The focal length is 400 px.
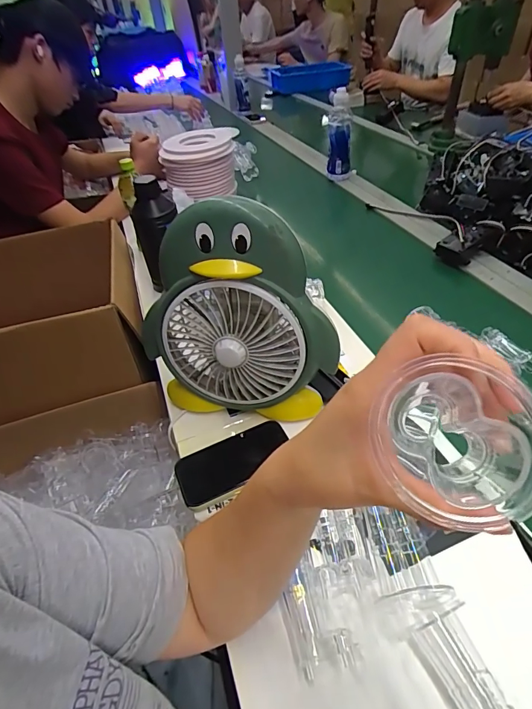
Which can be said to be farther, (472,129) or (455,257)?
(472,129)

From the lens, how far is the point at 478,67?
3.990 ft

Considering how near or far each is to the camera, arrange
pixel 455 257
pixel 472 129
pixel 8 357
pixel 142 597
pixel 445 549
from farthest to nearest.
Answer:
pixel 472 129
pixel 455 257
pixel 8 357
pixel 445 549
pixel 142 597

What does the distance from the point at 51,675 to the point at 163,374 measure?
0.387 meters

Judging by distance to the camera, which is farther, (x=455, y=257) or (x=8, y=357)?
(x=455, y=257)

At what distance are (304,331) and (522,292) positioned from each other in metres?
0.509

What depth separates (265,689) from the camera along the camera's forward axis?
0.354 m

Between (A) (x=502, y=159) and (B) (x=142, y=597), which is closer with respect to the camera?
(B) (x=142, y=597)

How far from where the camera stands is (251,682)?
0.357 metres

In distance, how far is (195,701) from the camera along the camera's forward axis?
0.481 m

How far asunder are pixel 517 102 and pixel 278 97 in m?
1.370

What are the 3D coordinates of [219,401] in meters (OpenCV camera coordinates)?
(-0.065, 0.066, 0.564)

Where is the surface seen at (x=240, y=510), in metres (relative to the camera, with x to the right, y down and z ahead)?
(-0.018, 0.112, 0.288)

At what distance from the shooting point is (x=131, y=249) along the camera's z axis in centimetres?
102.8

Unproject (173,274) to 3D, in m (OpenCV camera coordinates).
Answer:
(-0.108, -0.094, 0.473)

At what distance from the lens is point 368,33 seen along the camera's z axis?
5.612 feet

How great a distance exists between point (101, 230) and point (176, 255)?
2.115 ft

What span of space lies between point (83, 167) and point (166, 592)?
58.18 inches

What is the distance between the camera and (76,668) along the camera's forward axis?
0.257 metres

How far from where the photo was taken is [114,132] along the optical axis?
72.21 inches

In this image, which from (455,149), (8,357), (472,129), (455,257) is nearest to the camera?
(8,357)

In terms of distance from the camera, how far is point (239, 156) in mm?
1306

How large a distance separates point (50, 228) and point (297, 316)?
2.750 ft
